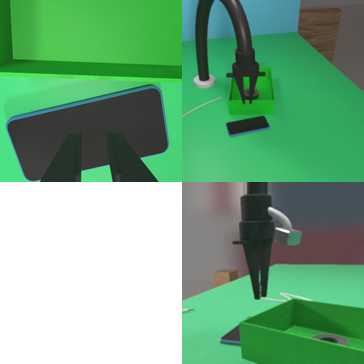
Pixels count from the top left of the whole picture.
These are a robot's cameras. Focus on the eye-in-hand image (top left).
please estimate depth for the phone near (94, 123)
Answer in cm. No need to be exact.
19
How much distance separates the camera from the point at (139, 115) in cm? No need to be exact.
19
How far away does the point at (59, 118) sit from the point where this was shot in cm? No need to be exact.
18
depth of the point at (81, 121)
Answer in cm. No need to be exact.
19
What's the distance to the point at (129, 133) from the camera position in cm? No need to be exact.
19
